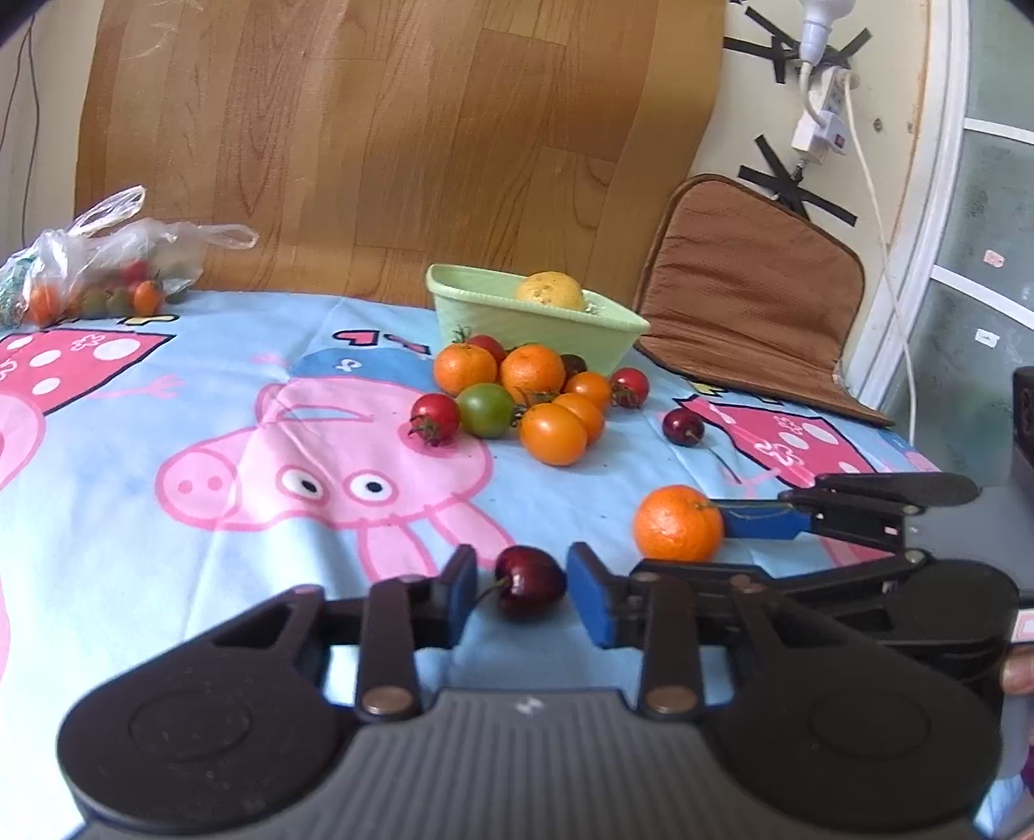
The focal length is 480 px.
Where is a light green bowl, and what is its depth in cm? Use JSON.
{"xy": [475, 302], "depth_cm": 30.9}
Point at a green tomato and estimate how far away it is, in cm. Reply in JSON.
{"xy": [486, 406], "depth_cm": 24.6}
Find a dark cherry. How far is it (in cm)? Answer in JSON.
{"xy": [529, 579], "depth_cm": 15.1}
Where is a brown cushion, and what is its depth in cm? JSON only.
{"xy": [748, 296], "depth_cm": 55.6}
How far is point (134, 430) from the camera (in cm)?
18.2
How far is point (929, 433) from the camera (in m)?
0.543
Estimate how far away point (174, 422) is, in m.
0.197
